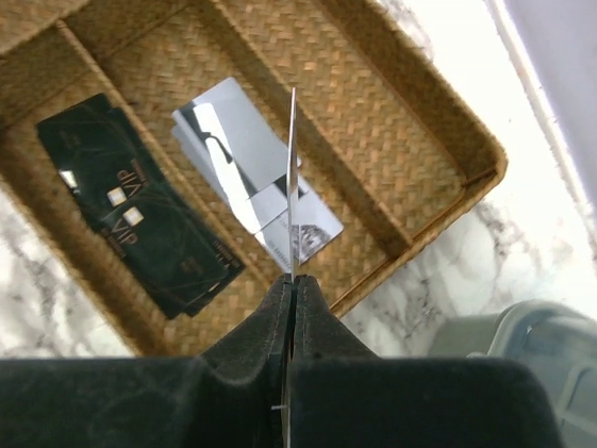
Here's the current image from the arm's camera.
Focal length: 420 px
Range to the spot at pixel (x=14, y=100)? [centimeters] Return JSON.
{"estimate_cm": 28.9}
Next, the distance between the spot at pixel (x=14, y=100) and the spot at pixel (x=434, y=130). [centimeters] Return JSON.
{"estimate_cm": 29.8}
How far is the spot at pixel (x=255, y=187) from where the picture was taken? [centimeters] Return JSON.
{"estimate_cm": 30.8}
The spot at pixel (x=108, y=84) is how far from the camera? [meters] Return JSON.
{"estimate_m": 0.255}
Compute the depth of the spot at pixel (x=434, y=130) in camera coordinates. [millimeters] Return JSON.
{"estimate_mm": 316}
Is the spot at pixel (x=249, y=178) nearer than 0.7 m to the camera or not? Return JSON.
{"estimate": true}
